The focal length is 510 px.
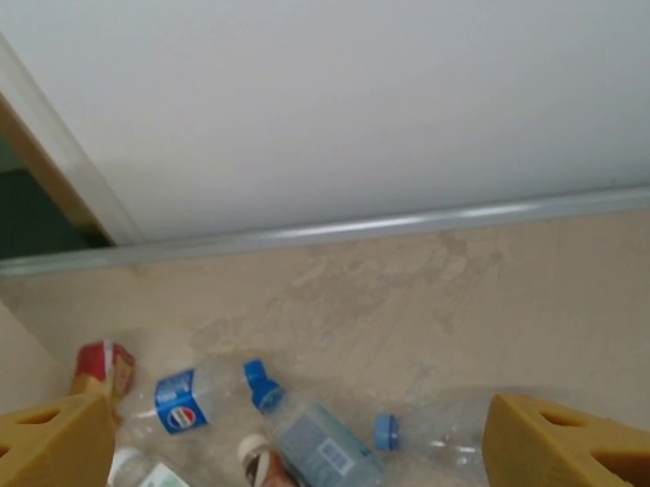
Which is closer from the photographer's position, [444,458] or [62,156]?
[444,458]

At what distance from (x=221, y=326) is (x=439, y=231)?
0.989 feet

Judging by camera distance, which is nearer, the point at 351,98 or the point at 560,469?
the point at 560,469

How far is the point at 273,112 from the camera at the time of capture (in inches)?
26.01

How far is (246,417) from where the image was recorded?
1.755ft

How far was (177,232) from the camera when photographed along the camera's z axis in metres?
0.860

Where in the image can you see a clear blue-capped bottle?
(439, 431)

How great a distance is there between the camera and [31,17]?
0.597m

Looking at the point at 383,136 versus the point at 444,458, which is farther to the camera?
the point at 383,136

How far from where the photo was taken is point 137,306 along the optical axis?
2.284ft

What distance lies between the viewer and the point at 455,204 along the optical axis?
0.731 meters

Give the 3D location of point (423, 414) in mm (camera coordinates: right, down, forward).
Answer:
(94, 164, 493)

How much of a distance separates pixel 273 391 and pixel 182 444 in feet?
0.392

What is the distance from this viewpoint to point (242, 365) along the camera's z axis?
53.7cm

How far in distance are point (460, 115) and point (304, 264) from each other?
27.3 cm

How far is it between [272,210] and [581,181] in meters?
0.437

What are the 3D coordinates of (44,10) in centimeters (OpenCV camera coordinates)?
(-34.3, -28.5, 58.8)

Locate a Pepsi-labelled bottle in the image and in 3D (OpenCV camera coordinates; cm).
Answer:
(195, 399), at (-13.1, 15.8, 50.6)

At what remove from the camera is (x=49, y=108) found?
699 millimetres
